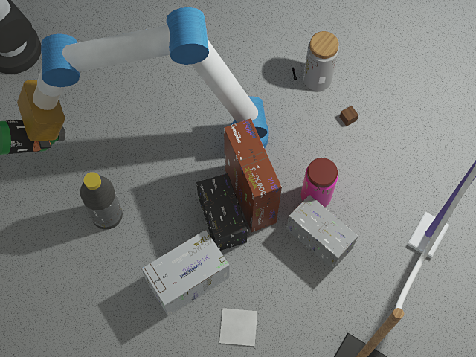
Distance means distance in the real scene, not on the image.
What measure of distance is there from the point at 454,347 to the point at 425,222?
0.250 m

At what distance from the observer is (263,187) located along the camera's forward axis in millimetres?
1412

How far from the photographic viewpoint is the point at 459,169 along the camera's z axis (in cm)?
164.1

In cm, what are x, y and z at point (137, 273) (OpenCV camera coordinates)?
(-19.8, 18.8, 155.0)

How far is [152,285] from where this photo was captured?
145.0 cm

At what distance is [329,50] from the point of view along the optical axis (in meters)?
1.579

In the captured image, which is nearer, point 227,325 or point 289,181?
point 227,325

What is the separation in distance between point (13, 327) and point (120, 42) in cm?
60.3

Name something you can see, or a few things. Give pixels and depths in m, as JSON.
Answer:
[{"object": "jar", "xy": [320, 60], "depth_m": 1.592}, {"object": "bottle", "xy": [101, 201], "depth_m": 1.459}]

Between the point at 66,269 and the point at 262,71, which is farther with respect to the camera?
the point at 262,71

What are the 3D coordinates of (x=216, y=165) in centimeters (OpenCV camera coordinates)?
(-4.4, -2.7, 164.1)

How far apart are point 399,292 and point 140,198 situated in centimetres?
55.5

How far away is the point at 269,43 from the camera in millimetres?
1757

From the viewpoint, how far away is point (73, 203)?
1606mm

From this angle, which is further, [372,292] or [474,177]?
[372,292]

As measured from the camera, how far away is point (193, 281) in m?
1.454

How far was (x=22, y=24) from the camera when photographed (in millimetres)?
1613

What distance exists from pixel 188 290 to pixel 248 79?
51.8 centimetres
